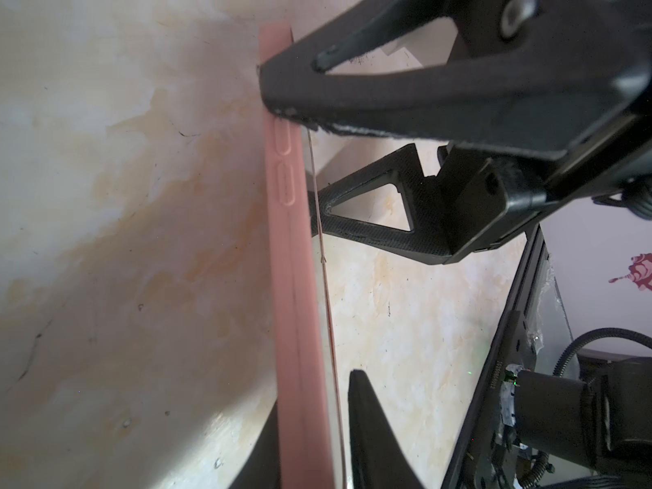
Does pixel (482,312) appear closer to the camera than pixel (405,352) in this picture? Write 1 for yes and 0 for no. 0
How distant is pixel (517,324) from pixel (405,352)? Roughly 20.1 cm.
Kindly provide the distance between pixel (220,239) and pixel (482,312). Roughly 27.8 cm in a straight line.
Let me know the depth of pixel (511,191). 9.4 cm from the camera.
Would pixel (386,447) be farther from the viewpoint than pixel (220,239)? Write 1 for yes and 0 for no. 0
